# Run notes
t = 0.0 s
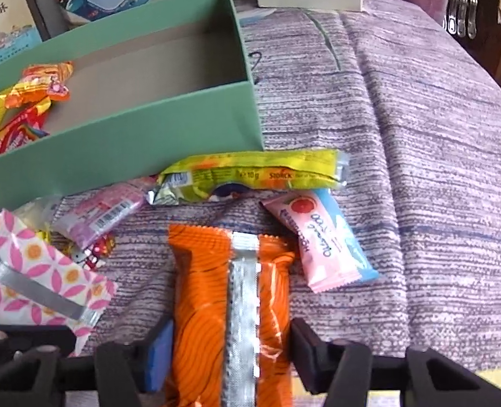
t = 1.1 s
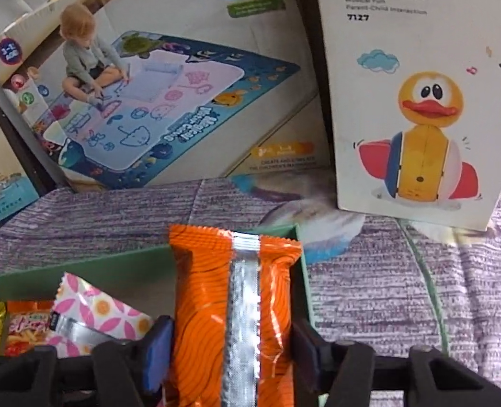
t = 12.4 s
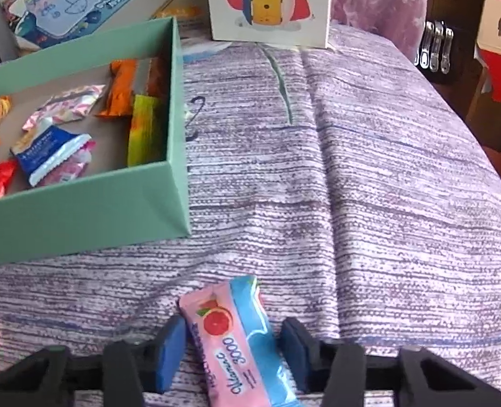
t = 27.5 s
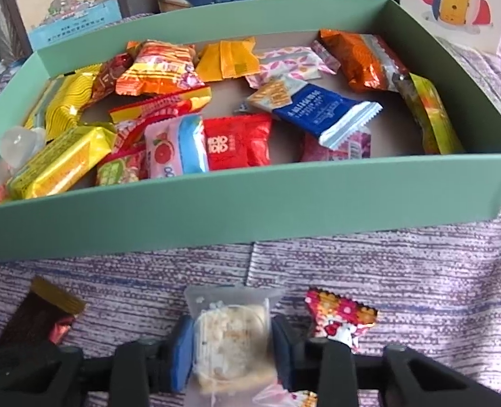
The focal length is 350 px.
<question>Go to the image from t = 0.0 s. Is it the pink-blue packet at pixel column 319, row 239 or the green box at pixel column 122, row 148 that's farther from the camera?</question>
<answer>The more distant is the green box.</answer>
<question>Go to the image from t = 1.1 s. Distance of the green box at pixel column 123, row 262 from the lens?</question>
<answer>10.0 in or so.</answer>
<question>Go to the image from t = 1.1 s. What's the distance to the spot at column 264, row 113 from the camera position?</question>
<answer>12.2 in or so.</answer>
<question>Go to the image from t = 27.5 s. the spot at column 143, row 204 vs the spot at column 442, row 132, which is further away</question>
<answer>The spot at column 442, row 132 is further.</answer>
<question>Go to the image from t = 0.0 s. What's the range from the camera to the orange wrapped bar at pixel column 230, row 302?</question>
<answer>5.3 in or so.</answer>
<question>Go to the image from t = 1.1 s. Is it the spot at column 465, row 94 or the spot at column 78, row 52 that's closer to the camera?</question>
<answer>The spot at column 465, row 94, I think.</answer>
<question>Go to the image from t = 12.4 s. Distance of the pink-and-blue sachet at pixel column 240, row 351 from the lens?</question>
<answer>Looks like 5.7 in.</answer>
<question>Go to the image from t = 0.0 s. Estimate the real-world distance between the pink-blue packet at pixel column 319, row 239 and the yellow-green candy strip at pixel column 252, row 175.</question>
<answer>Somewhere around 2.0 in.</answer>
